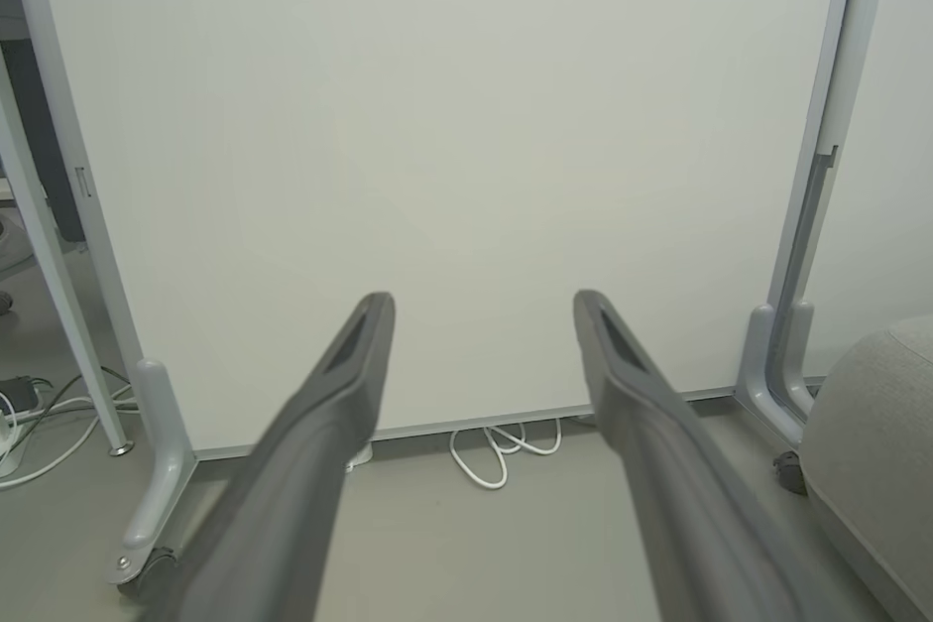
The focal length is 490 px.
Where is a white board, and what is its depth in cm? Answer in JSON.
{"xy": [466, 120], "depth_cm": 63.3}
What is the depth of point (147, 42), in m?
0.540
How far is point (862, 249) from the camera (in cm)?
82.7
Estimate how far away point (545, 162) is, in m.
0.672
